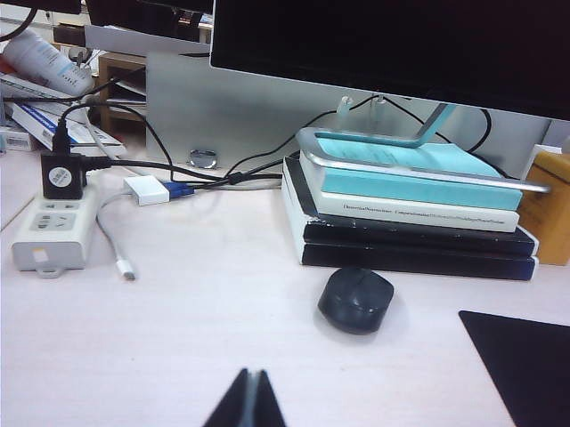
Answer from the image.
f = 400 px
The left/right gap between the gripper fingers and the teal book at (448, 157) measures 14 cm to the right.
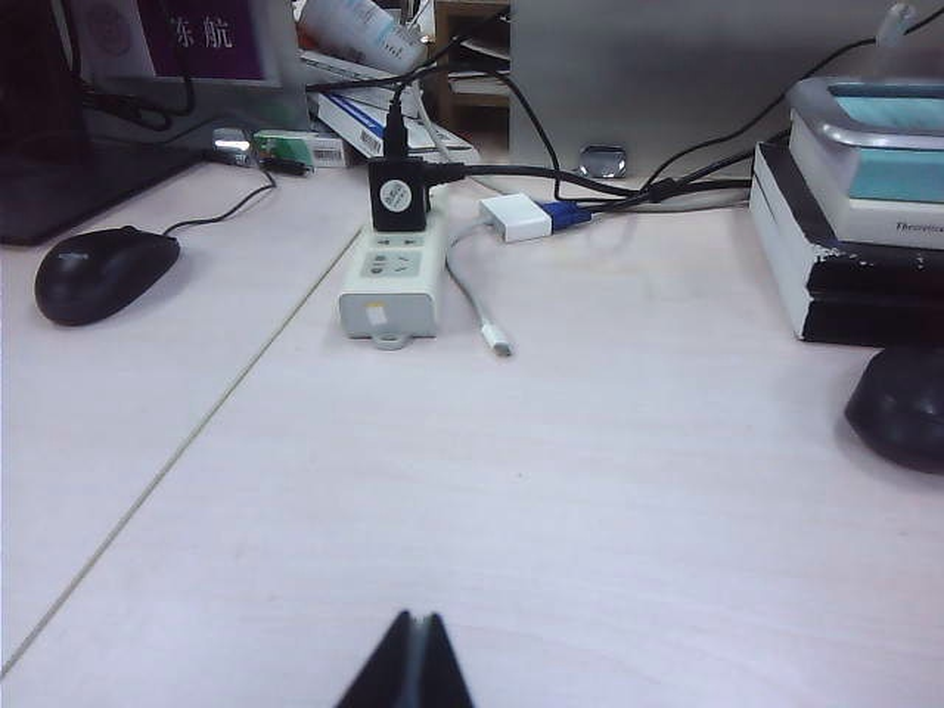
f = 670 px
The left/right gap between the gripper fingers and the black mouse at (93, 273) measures 14 cm to the left.
